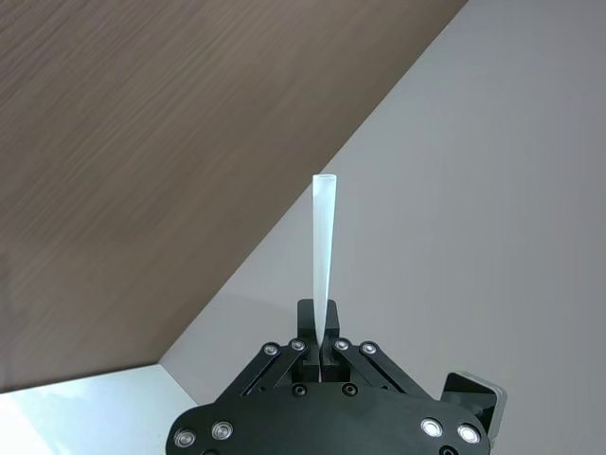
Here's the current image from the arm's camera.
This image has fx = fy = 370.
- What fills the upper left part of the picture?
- A brown wood-grain surface
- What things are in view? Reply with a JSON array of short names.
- ["black robot gripper", "thin whitish strip-like object", "brown wood-grain surface", "plain grey surface", "bright white surface"]
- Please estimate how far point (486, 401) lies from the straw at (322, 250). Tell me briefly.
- Close to 22.6 cm.
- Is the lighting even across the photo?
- No, the bottom left corner is very bright while the rest is more dimly lit.
